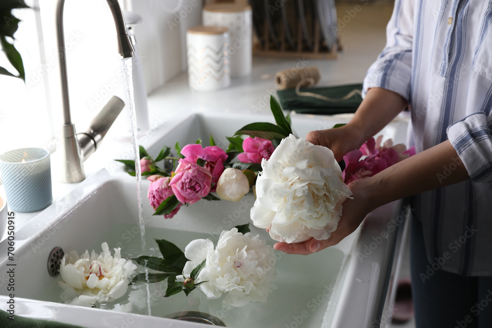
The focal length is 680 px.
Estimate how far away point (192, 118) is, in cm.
149.5
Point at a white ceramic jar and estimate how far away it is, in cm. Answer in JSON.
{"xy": [236, 32], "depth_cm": 190.4}
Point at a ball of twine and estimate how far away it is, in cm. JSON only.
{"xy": [297, 77], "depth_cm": 173.5}
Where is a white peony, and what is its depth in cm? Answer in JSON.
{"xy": [299, 192], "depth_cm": 96.6}
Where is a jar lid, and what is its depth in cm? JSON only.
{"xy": [227, 7], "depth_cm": 192.5}
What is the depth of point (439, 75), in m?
1.18
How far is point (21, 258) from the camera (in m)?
1.07
